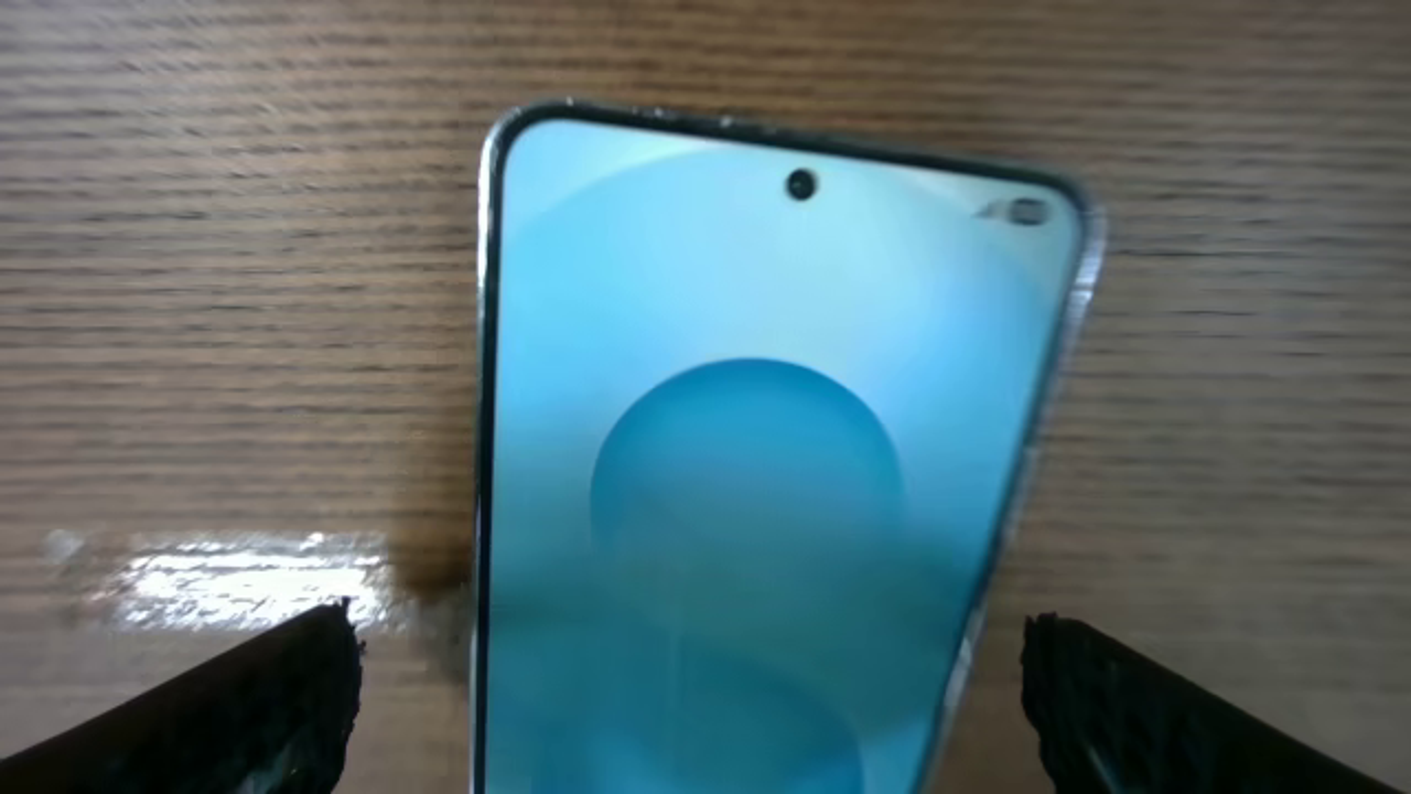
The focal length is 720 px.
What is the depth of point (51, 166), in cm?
8.6
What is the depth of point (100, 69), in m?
0.083
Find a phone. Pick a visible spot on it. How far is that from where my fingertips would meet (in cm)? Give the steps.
Where the fingertips would meet: pixel (699, 652), depth ≈ 9.5 cm
Phone: pixel (781, 301), depth ≈ 8.4 cm
Forward = object depth − fingertip depth = 8.4 − 9.5 = -1.1 cm
Right of the fingertips ≈ 1.0 cm
Down from the fingertips ≈ -4.5 cm
Straight-line distance = √(forward² + right² + down²) = √((-1.1)² + 1.0² + (-4.5)²) = 4.7 cm
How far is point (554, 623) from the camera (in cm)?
9.9
